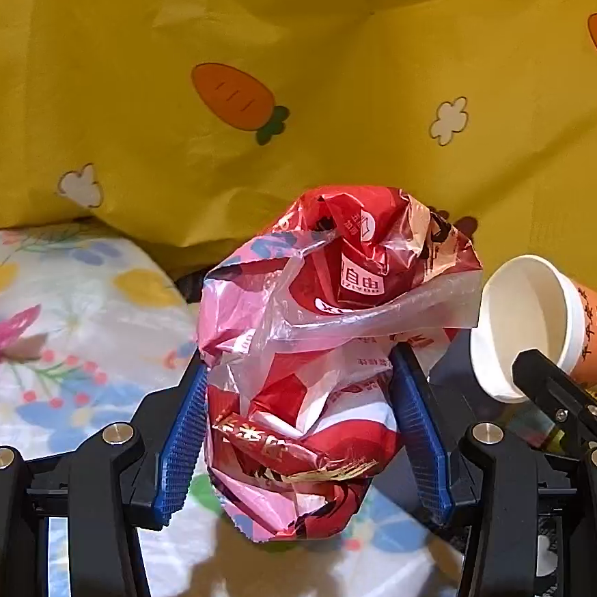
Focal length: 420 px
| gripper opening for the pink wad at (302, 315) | 55 mm. |
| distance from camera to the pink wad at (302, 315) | 94 mm. |
